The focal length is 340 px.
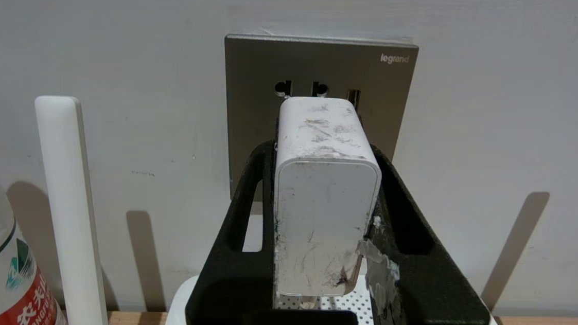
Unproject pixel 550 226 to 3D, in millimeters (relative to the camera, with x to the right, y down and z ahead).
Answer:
(166, 40, 209)

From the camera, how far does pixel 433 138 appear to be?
0.177 metres

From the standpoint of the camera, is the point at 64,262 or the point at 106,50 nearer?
the point at 64,262

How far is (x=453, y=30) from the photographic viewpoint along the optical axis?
0.151 meters

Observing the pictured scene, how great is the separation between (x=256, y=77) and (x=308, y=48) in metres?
0.026

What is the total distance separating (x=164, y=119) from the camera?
6.66 inches

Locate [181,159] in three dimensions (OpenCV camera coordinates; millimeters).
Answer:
(-58, -2, 181)

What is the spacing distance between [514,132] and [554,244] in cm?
9.8

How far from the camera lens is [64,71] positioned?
0.157 m

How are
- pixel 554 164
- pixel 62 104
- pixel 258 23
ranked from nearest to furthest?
1. pixel 62 104
2. pixel 258 23
3. pixel 554 164

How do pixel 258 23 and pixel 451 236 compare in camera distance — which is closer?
pixel 258 23

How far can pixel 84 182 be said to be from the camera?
12.0cm

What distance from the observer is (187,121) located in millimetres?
170

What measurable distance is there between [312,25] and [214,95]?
2.24 inches

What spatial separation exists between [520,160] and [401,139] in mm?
70

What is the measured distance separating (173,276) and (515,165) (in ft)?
0.735

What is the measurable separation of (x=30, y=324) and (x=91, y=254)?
0.050 m

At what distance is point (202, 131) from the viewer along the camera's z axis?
6.81 inches

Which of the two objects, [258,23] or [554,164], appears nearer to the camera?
[258,23]

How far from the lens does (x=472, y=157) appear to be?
183 millimetres

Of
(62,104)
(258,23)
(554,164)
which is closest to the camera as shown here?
(62,104)

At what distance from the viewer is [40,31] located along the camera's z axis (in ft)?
0.487

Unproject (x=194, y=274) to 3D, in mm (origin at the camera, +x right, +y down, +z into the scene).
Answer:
(-64, 76, 224)
